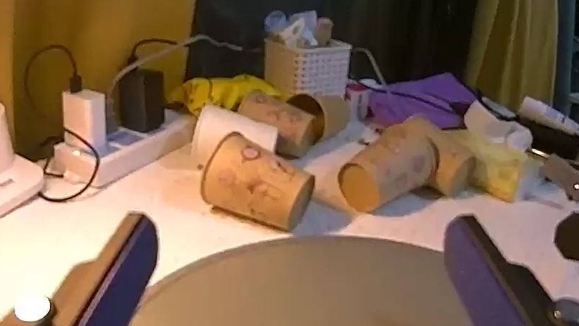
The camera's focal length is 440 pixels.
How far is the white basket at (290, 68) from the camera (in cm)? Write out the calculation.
Real span: about 12.3 cm
Edges: (264, 67), (348, 68)
Span in pixels = sqrt((348 - 264)^2 + (68 - 67)^2) = 84 px
Depth = focal length * real span / span in pixels = 440 * 12.3 / 84 = 64.4 cm
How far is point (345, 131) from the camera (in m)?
0.63
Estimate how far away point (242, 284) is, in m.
0.30
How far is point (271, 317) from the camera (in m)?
0.27
